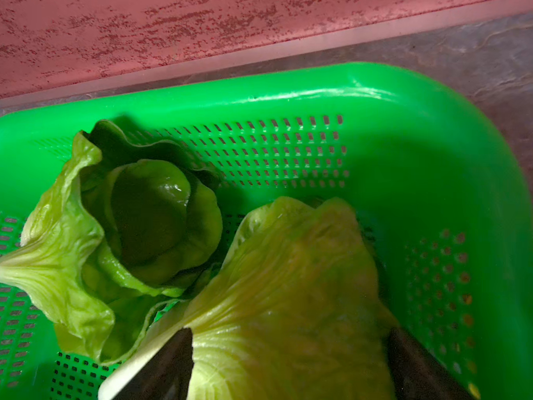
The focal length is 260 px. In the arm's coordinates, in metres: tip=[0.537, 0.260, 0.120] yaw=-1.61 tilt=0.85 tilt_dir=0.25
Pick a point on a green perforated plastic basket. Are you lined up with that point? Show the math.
Green perforated plastic basket: at (422, 149)
Going straight down, the gripper lands at: (294, 342)
Gap right in the picture ~ 0.057 m
Gap up in the picture ~ 0.074 m
Picture right, in the arm's axes = (cos(yaw), sin(yaw)) = (cos(-1.61), sin(-1.61)) = (-0.039, -0.999)
Picture up, in the arm's axes = (-sin(yaw), cos(yaw)) = (0.999, -0.039)
Move = gap right * picture right + gap up * picture up = 0.057 * (-0.039, -0.999) + 0.074 * (0.999, -0.039) = (0.072, -0.060) m
Target = tip + move = (0.537, 0.260) + (0.072, -0.060) = (0.609, 0.200) m
Length of the move = sqrt(0.072**2 + (-0.060)**2) = 0.094 m
Lined up (within 0.02 m)? 0.094 >= 0.02, so no
